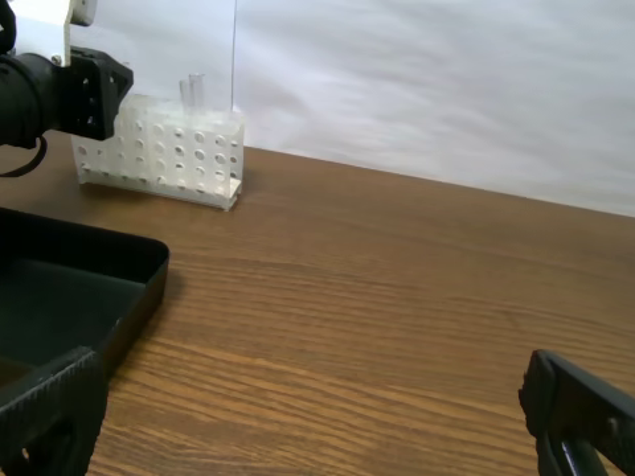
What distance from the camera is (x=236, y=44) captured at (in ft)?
1.855

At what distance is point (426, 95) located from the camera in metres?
0.573

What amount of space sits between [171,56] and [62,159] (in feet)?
0.644

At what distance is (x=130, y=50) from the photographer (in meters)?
0.585

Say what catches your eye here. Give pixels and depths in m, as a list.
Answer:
- tray (37, 286): 0.346 m
- rack (163, 156): 0.467 m

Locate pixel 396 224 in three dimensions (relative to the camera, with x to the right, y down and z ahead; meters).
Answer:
(0.093, -0.016, 0.513)

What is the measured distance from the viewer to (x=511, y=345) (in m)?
0.367

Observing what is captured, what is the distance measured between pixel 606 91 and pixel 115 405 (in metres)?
0.631

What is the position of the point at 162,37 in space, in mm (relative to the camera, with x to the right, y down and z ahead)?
(-206, -266, 571)

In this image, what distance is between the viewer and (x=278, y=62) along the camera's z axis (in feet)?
1.874

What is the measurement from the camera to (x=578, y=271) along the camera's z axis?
48.2 cm

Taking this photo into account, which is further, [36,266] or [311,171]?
[311,171]

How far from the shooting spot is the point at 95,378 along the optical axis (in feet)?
0.314

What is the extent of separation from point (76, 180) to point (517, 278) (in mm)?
503

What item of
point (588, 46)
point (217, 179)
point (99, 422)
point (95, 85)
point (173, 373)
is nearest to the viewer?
point (99, 422)

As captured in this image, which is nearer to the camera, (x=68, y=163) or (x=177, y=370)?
(x=177, y=370)

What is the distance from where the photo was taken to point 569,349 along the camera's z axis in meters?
0.374

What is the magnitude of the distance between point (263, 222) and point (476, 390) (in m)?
0.269
